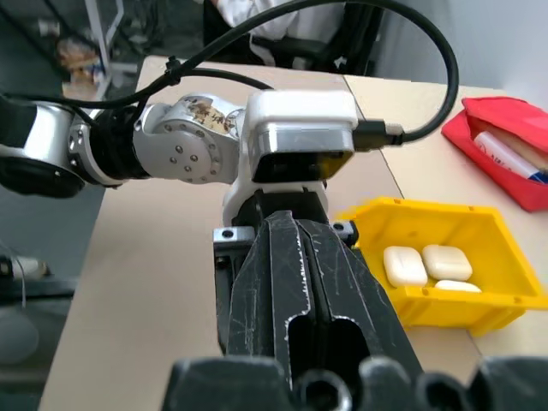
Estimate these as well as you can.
### Tell me if the point at (x=456, y=258) is beyond 200 mm from the camera.
yes

### Tell me if the point at (x=359, y=82) is beyond 290 mm from the camera.
yes

### I need to know: is the point at (x=456, y=226) over 200 mm from the camera?
yes

### Please give distance of the point at (x=222, y=111) from the point at (x=191, y=117).
around 22 mm

### What distance separates the point at (x=475, y=229) from the camera?
around 382 mm

### quick q: the point at (x=222, y=111) under 200 mm from the cam?
no

### What depth would a depth sensor at the camera report for the point at (x=181, y=247)?
around 367 mm

